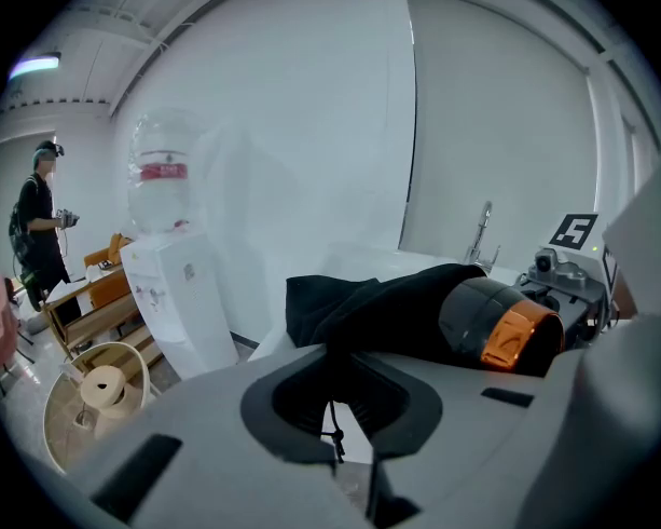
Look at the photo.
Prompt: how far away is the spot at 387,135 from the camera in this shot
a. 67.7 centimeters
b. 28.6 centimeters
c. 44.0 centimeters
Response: c

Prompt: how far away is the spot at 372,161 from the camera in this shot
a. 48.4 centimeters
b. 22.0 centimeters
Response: a

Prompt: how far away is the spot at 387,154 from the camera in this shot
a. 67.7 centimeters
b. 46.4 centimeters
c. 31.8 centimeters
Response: b

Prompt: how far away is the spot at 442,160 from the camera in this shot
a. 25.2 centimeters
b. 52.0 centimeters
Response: b

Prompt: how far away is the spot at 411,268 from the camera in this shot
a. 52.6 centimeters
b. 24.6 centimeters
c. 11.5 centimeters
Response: a

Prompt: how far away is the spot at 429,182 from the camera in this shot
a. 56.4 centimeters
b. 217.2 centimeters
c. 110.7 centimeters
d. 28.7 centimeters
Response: a

